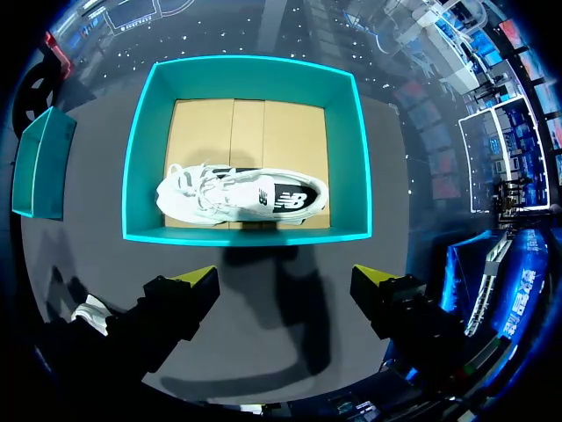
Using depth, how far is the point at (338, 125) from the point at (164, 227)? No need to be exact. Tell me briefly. Somewhere around 40 centimetres.
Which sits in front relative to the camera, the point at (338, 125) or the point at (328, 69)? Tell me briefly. The point at (328, 69) is nearer the lens.
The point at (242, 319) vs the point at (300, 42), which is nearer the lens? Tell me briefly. That would be the point at (242, 319).
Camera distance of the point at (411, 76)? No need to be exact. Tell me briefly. Around 57 centimetres.
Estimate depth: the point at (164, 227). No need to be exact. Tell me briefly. 31 centimetres from the camera.
